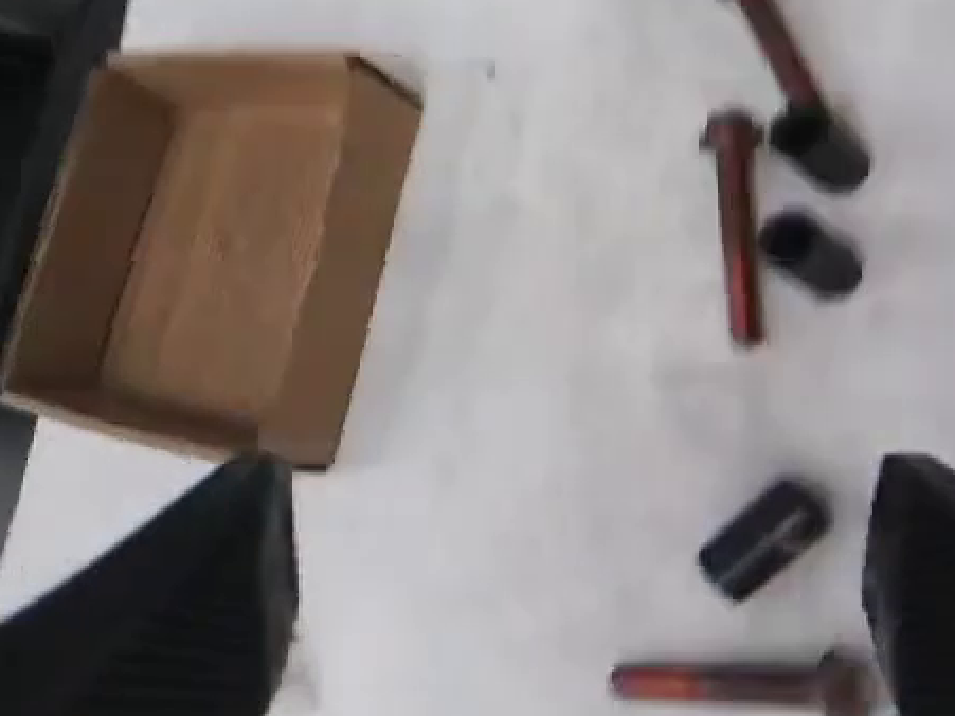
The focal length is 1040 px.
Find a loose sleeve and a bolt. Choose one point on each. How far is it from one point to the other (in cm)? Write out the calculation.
Loose sleeve: pixel (759, 537), depth ≈ 27.2 cm
Bolt: pixel (731, 687), depth ≈ 27.5 cm
Gap in the image plane ≈ 4.0 cm
Depth gap = 27.5 - 27.2 = 0.3 cm
Total distance = √(gap in the image plane² + depth gap²) = √(4.0² + 0.3²) = 4.0 cm
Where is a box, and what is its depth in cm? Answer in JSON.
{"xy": [206, 240], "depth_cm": 44.1}
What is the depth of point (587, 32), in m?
0.369
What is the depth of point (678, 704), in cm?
28.5
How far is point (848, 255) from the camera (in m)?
0.286
